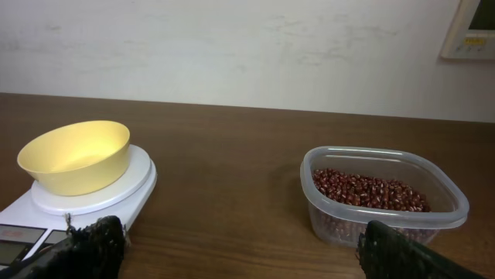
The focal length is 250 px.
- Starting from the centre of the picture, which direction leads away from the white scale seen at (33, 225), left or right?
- right
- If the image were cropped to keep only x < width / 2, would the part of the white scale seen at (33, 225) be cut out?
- no
